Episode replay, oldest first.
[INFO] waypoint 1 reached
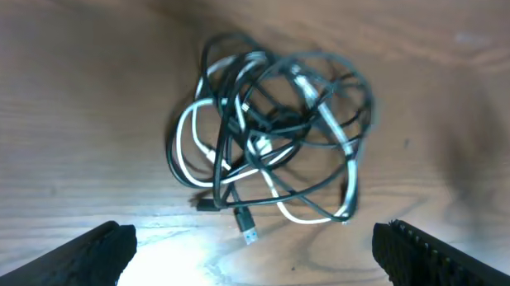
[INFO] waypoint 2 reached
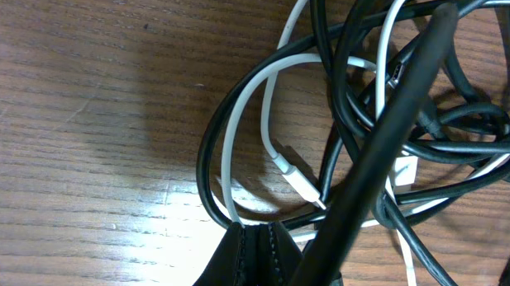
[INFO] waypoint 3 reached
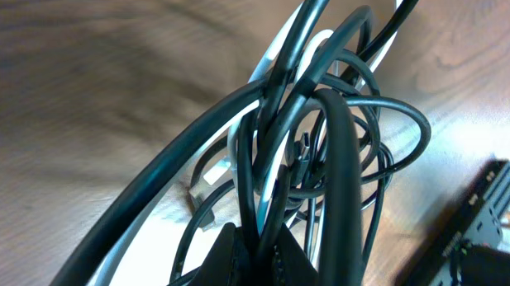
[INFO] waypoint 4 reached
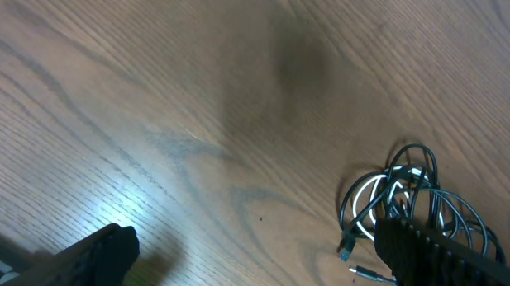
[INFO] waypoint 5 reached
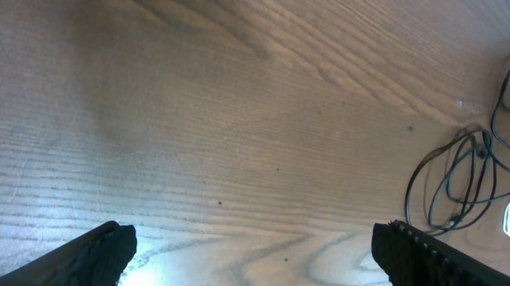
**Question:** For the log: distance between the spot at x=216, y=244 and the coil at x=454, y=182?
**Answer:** 45.6 centimetres

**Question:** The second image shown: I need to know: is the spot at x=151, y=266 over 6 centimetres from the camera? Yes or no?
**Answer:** yes

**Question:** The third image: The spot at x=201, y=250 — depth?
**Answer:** 22.3 centimetres

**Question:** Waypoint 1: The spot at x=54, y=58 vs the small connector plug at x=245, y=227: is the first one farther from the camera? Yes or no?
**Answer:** no

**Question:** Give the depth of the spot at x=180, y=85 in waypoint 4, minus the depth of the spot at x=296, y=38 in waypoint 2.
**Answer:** 19.7 centimetres

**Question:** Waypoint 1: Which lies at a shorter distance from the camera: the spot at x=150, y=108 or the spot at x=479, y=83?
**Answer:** the spot at x=150, y=108

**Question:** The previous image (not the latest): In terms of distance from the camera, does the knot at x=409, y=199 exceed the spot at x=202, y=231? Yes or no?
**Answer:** yes

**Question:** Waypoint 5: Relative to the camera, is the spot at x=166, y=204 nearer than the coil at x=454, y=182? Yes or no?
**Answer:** yes

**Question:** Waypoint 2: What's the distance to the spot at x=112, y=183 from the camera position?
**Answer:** 10.5 centimetres

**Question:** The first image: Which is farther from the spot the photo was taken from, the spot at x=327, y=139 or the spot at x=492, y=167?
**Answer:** the spot at x=492, y=167

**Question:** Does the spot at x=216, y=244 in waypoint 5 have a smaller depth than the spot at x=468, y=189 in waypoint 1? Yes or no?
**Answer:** yes

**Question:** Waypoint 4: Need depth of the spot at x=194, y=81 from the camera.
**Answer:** 30.1 centimetres

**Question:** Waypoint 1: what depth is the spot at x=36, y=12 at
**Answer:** 19.0 centimetres

